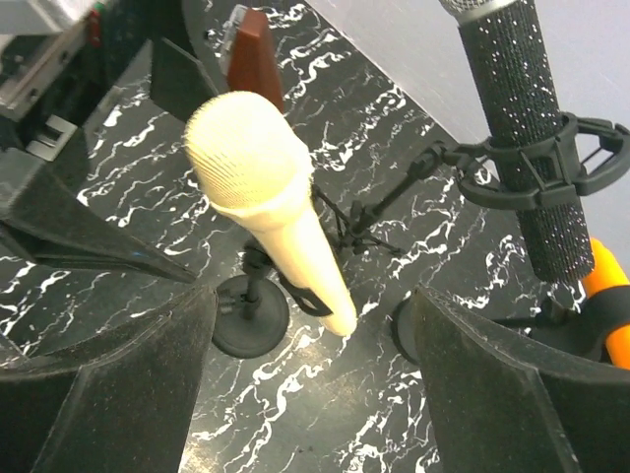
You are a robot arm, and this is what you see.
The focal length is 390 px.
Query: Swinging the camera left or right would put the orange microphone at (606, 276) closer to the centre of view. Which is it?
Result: right
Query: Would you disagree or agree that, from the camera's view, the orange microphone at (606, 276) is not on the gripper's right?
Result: disagree
